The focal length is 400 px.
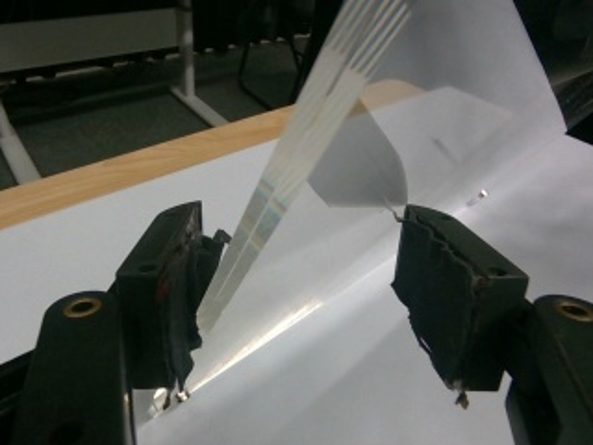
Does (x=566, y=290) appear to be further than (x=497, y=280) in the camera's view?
Yes

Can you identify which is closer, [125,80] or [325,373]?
[325,373]

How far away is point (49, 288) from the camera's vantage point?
241 mm

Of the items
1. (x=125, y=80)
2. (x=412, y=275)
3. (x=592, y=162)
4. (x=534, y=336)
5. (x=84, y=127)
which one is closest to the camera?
(x=534, y=336)

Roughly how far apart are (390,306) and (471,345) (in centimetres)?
19.9

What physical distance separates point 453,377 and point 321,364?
159 millimetres

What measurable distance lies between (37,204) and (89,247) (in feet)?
0.28

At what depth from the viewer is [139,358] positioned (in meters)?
0.07

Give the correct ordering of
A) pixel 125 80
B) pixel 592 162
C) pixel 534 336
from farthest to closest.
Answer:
1. pixel 125 80
2. pixel 592 162
3. pixel 534 336

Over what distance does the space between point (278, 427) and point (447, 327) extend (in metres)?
0.15

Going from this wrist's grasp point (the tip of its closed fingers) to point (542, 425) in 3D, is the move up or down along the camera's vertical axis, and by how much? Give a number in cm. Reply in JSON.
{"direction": "down", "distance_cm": 3.0}

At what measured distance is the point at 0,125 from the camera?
1.35 m

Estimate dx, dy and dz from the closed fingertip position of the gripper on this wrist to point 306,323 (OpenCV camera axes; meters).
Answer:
(0.005, 0.060, 0.138)

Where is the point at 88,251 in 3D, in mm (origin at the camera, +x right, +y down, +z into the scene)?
(-145, 20, 268)

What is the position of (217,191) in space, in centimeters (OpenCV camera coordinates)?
(-6.7, -2.6, 33.9)

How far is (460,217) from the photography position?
0.36m

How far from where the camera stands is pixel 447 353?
0.08 metres

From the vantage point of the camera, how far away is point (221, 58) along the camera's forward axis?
233.9 centimetres

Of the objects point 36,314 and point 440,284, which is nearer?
point 440,284

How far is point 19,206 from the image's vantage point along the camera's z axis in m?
0.31

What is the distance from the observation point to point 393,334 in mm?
254

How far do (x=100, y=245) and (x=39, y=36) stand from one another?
1.48 m

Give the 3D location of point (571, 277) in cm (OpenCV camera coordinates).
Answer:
(20.9, 4.2, 32.1)

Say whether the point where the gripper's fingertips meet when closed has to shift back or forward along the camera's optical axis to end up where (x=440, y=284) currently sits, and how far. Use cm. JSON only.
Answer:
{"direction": "back", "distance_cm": 2.5}

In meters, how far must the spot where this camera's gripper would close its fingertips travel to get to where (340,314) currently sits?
0.16

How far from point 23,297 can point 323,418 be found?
19.0 cm

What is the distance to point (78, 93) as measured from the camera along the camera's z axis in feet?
5.84
